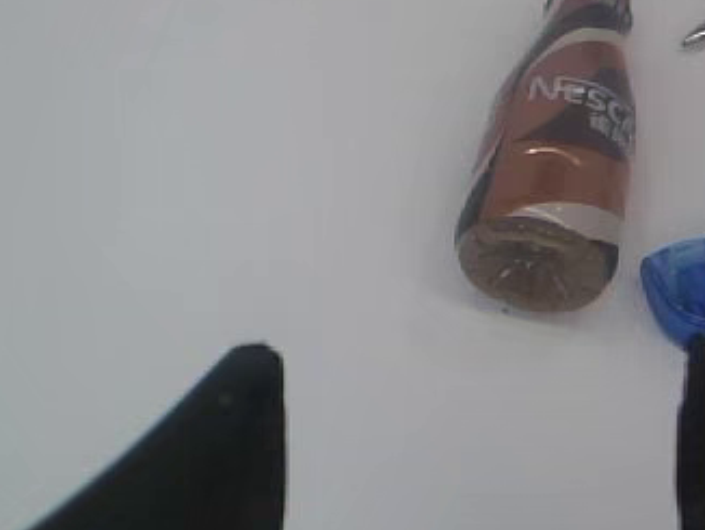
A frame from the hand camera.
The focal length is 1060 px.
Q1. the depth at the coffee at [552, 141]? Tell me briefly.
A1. Maybe 36.6 centimetres.

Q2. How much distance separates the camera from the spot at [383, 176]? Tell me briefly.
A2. I'd estimate 43.8 centimetres.

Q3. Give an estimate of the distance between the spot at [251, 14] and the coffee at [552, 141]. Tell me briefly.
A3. I get 19.0 centimetres.

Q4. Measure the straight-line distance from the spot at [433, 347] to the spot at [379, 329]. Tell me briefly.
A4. ~2.1 centimetres

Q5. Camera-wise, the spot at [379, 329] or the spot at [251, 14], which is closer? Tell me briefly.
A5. The spot at [379, 329] is closer.

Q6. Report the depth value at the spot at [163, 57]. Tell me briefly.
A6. That's 48.7 centimetres.

